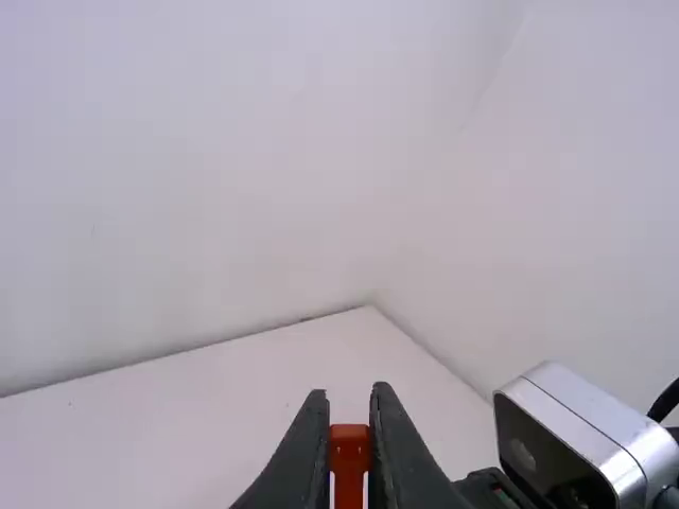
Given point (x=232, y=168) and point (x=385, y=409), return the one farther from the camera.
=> point (x=232, y=168)
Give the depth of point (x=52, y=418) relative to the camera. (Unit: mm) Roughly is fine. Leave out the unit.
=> 447
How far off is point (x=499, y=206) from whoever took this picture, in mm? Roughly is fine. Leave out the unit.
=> 844
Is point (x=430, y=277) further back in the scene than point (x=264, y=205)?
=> Yes
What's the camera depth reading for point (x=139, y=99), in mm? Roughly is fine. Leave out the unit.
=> 397
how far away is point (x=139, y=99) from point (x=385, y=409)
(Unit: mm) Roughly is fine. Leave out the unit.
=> 423
